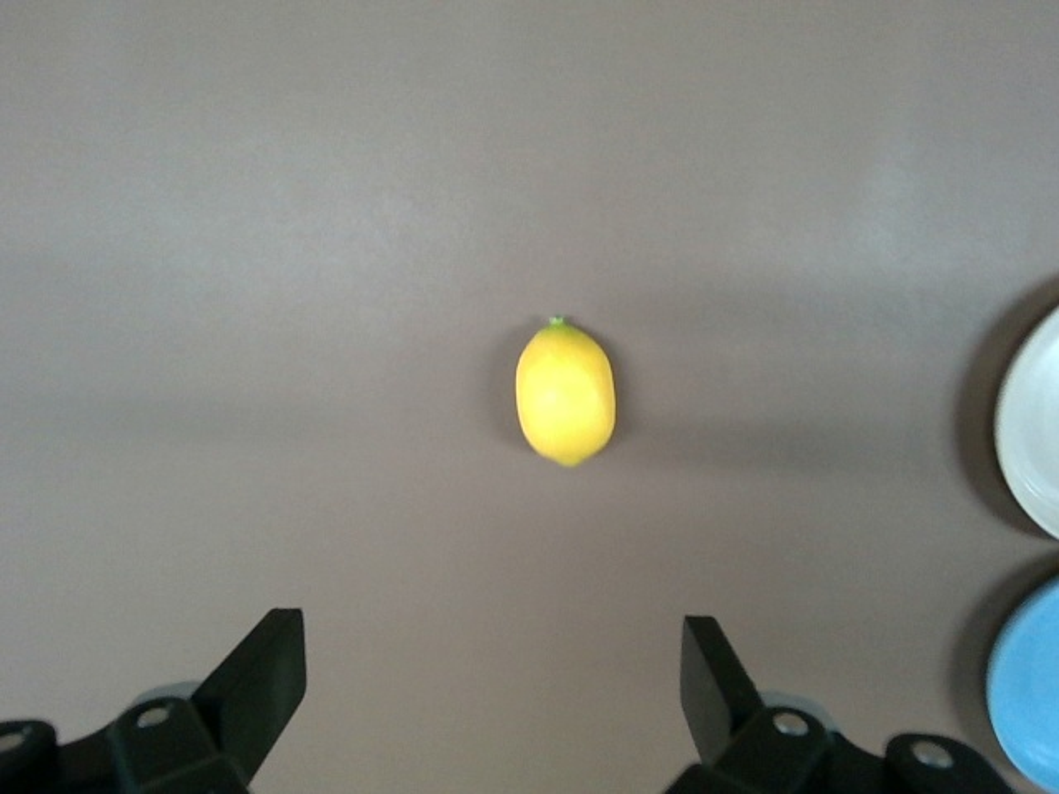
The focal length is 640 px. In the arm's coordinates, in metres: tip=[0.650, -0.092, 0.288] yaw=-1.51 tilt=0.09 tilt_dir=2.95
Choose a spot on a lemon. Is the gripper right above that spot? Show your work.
Lemon: pixel (566, 392)
Where the gripper would land: (526, 437)
Offset right in the image ~ 0.025 m
Offset up in the image ~ 0.030 m
Image right, in the arm's axes = (cos(yaw), sin(yaw)) = (cos(-1.51), sin(-1.51)) = (0.061, -0.998)
Image up, in the arm's axes = (-sin(yaw), cos(yaw)) = (0.998, 0.061)
Move = offset right * image right + offset up * image up = 0.025 * (0.061, -0.998) + 0.030 * (0.998, 0.061) = (0.031, -0.023) m
New position = tip + move = (0.650, -0.092) + (0.031, -0.023) = (0.681, -0.115) m
Length of the move = sqrt(0.031**2 + (-0.023)**2) = 0.039 m
Lined up (within 0.02 m)? 0.039 >= 0.02, so no
